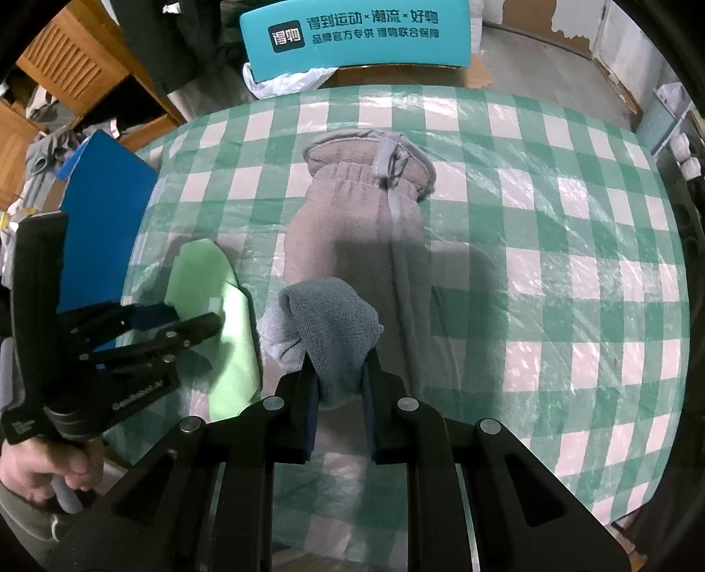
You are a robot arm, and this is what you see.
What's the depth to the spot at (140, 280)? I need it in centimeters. Depth: 22.1 cm.
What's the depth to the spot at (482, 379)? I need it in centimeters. Depth: 15.9 cm.
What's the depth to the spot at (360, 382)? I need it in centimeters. Depth: 10.6 cm.
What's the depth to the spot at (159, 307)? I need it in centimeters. Depth: 17.8 cm.
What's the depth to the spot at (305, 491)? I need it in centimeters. Depth: 14.9 cm.
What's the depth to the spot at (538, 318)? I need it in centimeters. Depth: 15.8 cm.
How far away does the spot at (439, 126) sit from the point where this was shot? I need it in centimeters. About 19.8 cm.
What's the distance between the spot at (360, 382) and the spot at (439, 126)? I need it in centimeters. 21.5 cm or so.
